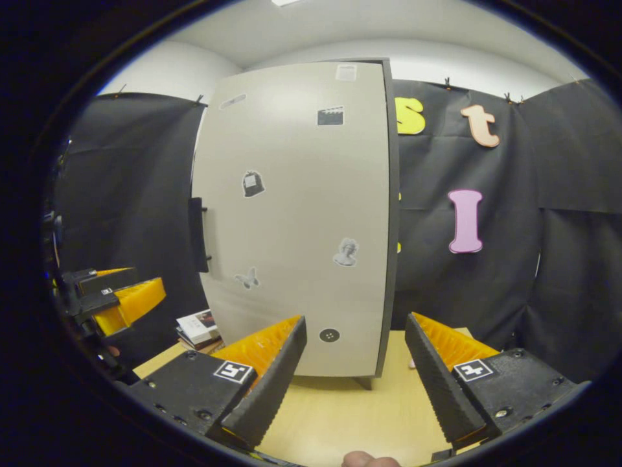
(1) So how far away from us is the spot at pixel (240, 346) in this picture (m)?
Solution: Roughly 0.105 m
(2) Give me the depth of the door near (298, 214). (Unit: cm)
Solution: Roughly 24.8 cm
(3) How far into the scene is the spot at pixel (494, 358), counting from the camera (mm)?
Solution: Roughly 51 mm
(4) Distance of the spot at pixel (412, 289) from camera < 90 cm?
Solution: Yes
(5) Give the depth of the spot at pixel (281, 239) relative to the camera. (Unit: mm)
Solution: Roughly 257 mm
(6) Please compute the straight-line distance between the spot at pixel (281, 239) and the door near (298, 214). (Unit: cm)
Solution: Roughly 4.1 cm
